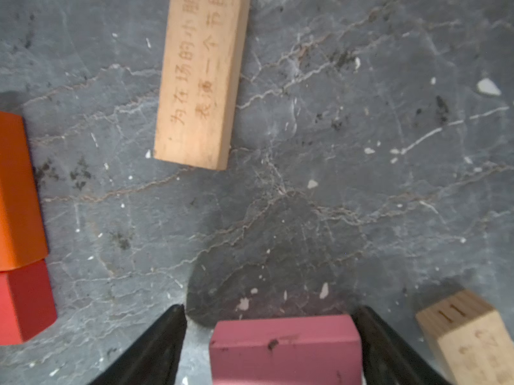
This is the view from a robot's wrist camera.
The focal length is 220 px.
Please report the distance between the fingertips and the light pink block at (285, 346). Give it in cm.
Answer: 1.7 cm.
